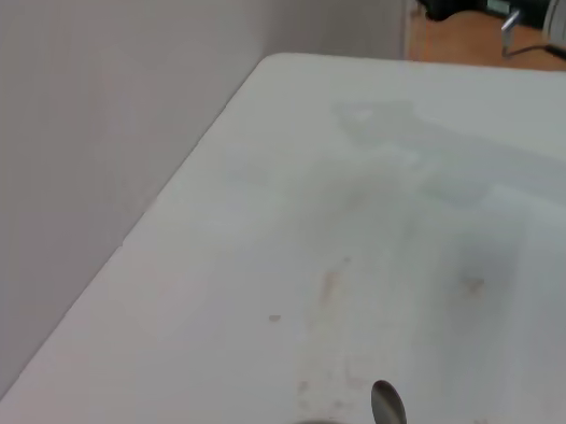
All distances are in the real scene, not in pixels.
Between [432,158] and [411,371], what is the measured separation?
250mm

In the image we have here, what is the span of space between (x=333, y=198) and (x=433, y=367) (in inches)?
7.91

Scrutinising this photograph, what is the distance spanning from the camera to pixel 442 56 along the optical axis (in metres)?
2.135

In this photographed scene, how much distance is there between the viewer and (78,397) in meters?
0.475

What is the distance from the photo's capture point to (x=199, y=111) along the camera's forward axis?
2.261ft

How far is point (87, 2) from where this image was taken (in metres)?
0.488

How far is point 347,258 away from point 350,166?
128 mm

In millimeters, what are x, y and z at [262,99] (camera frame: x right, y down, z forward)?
(-24, -131, 759)

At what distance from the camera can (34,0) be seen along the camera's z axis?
43.8 cm

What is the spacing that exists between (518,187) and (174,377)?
1.131 ft

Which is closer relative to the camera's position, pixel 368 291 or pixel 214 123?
pixel 368 291

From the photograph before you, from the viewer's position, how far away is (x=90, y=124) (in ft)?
1.702

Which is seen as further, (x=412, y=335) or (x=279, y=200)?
(x=279, y=200)

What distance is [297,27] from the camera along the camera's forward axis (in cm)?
89.1

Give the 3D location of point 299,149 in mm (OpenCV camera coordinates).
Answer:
(17, -65, 678)

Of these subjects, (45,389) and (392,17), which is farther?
(392,17)

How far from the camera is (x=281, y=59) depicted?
0.828 meters
